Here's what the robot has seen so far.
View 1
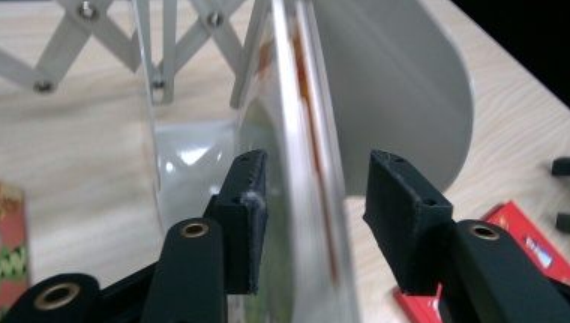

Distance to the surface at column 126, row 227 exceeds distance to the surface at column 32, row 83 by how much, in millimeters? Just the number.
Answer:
32
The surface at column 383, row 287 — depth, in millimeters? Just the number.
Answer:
238
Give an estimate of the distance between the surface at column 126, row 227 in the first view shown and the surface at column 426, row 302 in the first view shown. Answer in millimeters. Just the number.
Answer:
210
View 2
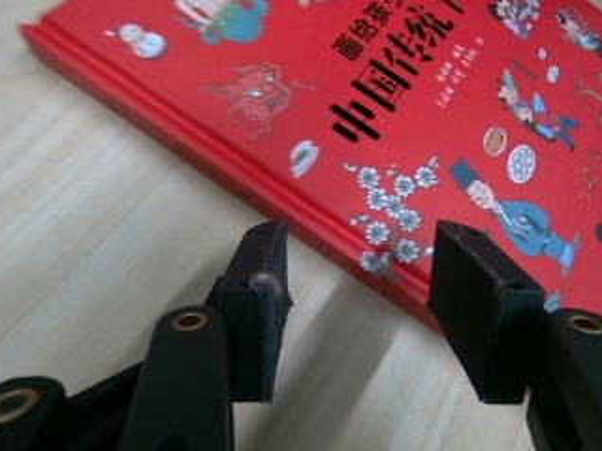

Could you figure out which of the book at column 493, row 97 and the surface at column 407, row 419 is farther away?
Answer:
book at column 493, row 97
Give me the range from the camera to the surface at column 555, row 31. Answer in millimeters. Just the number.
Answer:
166
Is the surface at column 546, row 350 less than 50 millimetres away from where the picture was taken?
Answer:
No
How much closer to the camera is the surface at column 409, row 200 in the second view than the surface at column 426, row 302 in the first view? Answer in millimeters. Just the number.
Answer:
105
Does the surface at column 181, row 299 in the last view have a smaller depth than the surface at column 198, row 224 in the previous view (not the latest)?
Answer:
No
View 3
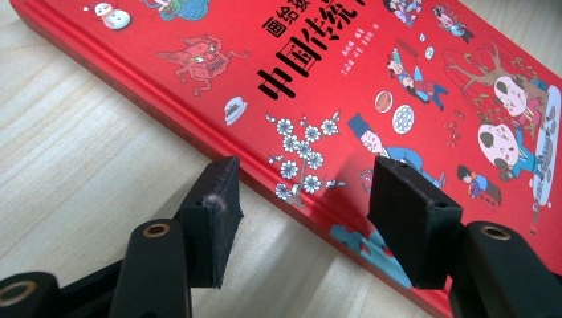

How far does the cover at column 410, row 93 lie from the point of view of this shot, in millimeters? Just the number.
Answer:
142
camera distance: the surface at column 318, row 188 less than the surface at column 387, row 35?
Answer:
Yes
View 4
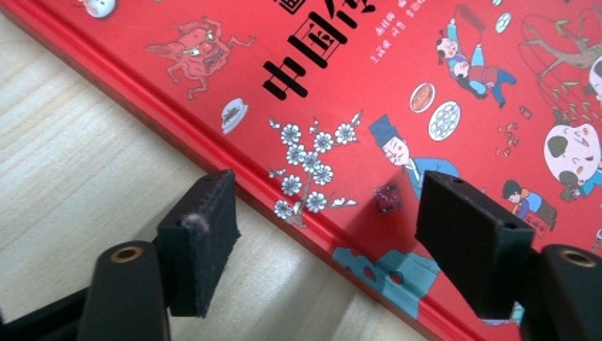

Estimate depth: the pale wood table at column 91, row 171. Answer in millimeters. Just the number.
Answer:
99
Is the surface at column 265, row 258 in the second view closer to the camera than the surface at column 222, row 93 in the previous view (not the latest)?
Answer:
Yes
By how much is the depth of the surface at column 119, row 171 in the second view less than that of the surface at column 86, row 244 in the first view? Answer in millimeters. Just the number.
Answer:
78
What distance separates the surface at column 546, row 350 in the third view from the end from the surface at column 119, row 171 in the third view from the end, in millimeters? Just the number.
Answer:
113
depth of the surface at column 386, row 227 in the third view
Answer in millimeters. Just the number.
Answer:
87
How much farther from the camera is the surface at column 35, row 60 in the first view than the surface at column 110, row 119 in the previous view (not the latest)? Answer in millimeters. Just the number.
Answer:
148
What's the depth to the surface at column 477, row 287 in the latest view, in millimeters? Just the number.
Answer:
71
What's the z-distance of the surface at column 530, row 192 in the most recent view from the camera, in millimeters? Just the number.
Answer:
125
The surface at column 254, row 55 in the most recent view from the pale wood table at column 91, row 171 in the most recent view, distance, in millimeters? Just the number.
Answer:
65
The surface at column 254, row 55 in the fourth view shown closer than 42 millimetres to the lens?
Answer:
No
